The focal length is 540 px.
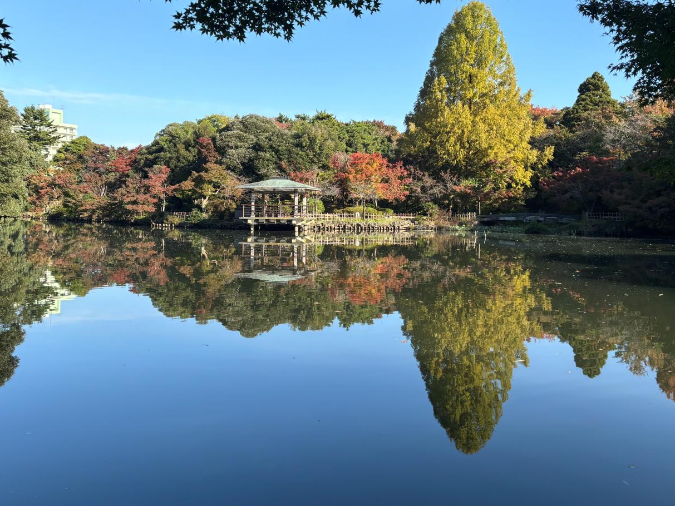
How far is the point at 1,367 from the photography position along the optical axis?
5957 mm

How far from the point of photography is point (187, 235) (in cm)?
2733

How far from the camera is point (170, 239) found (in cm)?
2470

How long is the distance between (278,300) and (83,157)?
3770 centimetres

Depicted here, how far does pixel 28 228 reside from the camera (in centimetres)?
3096

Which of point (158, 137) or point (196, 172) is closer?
point (196, 172)

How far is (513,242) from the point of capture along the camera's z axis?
22878mm

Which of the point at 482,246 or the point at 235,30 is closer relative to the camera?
the point at 235,30

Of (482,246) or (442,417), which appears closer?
(442,417)

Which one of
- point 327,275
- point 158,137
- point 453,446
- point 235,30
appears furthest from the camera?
point 158,137

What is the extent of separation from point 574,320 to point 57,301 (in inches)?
345

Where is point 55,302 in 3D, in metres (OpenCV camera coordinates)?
(-5.00, 0.86, 9.64)

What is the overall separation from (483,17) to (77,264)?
987 inches

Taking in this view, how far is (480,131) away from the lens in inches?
1148

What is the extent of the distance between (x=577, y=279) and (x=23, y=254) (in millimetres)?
15996

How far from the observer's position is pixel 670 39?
6456mm

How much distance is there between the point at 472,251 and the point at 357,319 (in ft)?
38.6

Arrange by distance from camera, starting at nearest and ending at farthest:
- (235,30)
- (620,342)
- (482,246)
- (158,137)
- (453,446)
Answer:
1. (453,446)
2. (235,30)
3. (620,342)
4. (482,246)
5. (158,137)

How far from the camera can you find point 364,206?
30701 millimetres

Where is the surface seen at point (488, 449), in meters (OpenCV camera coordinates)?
(1.14, 1.47, 4.18)

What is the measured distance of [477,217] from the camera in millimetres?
32052

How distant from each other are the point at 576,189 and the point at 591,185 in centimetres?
104

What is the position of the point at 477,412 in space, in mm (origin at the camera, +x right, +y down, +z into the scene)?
(1231, 1396, 4844)
